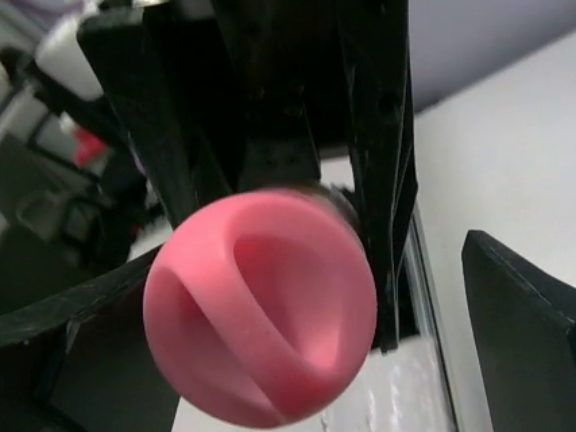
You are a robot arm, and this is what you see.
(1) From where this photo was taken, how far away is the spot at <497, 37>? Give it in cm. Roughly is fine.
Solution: 73
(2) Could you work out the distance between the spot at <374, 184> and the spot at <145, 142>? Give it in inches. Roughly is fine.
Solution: 3
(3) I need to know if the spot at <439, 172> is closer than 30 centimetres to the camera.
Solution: no
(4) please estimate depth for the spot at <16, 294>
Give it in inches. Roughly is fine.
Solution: 67
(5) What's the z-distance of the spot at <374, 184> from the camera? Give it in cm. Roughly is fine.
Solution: 17
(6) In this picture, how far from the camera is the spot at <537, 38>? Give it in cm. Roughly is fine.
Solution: 72
